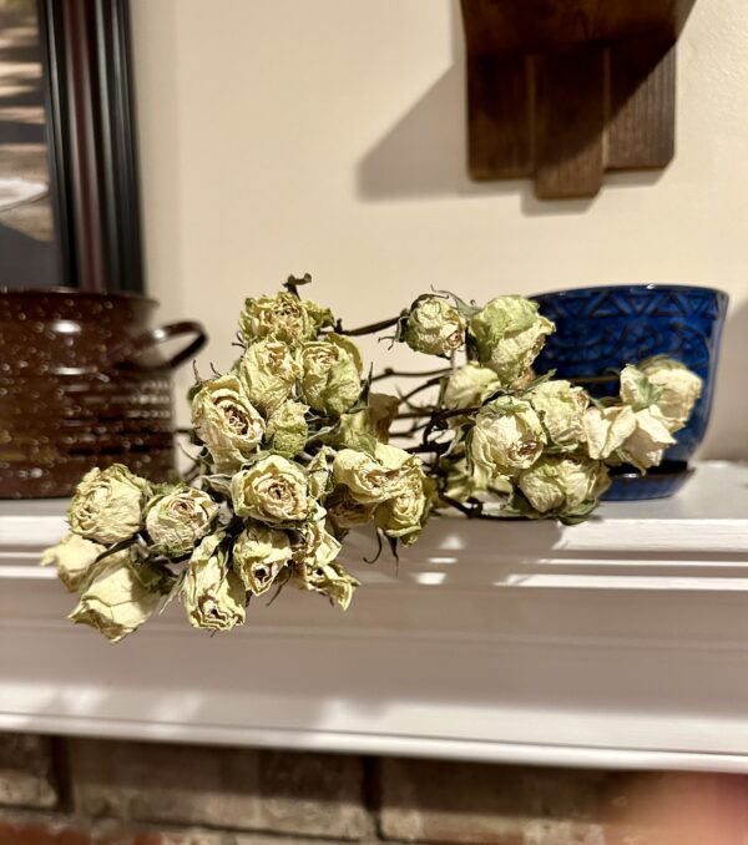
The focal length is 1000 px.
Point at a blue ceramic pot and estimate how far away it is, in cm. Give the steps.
Pixel: (635, 339)
Edges: (540, 309), (717, 357)
Span in the image = √((717 - 540)² + (357 - 309)²) = 183 px
True span ≈ 12.4 cm
Distance from the camera = focal length · true span / span in the image = 1000 · 12.4 / 183 = 67.8 cm
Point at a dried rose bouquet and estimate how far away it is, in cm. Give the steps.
Pixel: (347, 456)
Edges: (43, 561), (676, 362)
Span in the image = √((676 - 43)² + (561 - 362)²) = 664 px
True span ≈ 38.7 cm
Distance from the camera = focal length · true span / span in the image = 1000 · 38.7 / 664 = 58.3 cm
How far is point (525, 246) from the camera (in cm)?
85.2
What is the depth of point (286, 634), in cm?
71.3
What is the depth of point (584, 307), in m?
0.675
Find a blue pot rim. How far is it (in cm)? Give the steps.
Pixel: (635, 289)
Edges: (530, 297), (724, 292)
Span in the image = √((724 - 530)² + (297 - 292)²) = 194 px
True span ≈ 13.5 cm
Distance from the camera = focal length · true span / span in the image = 1000 · 13.5 / 194 = 69.6 cm
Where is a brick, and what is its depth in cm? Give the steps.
Pixel: (165, 782)
Edges: (72, 772), (257, 792)
Span in the image = √((257 - 72)² + (792 - 772)²) = 186 px
True span ≈ 14.9 cm
Distance from the camera = focal length · true span / span in the image = 1000 · 14.9 / 186 = 80.1 cm
